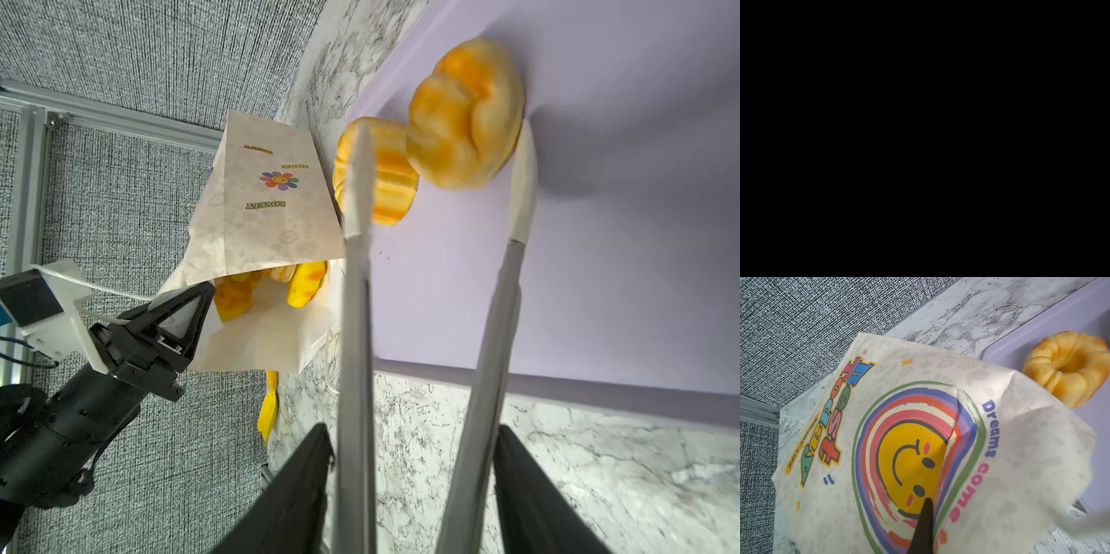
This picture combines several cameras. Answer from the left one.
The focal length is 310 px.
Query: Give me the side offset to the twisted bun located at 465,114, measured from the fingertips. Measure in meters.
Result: Approximately 0.031 meters right.
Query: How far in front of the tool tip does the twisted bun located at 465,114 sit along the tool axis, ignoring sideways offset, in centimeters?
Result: 12.2 centimeters forward.
